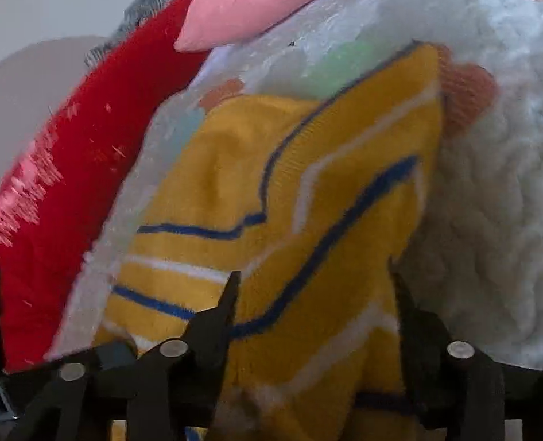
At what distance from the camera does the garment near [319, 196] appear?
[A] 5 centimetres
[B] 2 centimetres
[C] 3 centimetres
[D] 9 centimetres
D

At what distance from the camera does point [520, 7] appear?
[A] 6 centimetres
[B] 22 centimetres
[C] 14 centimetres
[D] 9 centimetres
C

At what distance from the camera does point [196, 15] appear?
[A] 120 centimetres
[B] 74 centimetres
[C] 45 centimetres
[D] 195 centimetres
C

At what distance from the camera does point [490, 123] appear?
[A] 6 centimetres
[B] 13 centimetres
B

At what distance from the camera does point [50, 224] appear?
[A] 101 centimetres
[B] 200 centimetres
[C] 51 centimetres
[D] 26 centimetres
C

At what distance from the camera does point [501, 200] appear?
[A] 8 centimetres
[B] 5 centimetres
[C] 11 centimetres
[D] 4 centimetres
C

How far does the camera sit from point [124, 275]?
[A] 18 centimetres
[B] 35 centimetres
A

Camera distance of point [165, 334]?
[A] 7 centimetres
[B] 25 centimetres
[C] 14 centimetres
C

